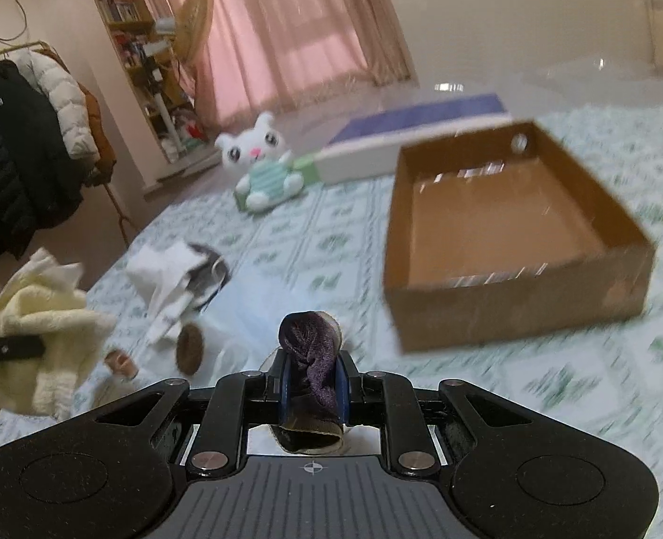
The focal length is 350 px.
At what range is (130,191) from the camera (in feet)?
5.332

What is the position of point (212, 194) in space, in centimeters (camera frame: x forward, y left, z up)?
(86.5, 30.5, 19.6)

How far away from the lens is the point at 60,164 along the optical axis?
862 millimetres

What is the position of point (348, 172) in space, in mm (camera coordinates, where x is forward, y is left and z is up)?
(614, -30, 171)

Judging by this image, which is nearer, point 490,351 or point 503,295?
point 503,295

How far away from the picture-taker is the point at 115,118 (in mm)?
1493

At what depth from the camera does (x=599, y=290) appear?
20.0 cm

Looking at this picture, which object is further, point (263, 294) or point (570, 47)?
point (570, 47)

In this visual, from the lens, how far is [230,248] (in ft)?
1.846

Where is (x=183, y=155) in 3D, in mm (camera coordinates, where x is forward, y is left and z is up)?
(1734, 798, 627)

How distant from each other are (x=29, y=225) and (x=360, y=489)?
46.54 inches

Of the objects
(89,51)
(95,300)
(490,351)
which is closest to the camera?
(490,351)

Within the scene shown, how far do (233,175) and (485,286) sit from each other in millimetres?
536

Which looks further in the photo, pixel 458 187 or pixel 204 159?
pixel 204 159

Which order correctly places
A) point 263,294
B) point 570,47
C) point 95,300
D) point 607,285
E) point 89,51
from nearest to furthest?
point 607,285, point 263,294, point 95,300, point 570,47, point 89,51

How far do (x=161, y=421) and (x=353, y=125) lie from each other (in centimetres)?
75.9

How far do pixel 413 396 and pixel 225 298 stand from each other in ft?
1.151

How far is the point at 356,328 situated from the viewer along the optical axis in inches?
12.63

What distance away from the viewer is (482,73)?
1157 millimetres

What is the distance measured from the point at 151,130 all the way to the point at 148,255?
1756 millimetres

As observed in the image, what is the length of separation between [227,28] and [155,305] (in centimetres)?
216.8

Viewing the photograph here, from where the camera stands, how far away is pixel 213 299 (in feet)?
1.369

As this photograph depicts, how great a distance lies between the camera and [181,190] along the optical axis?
1.665 meters
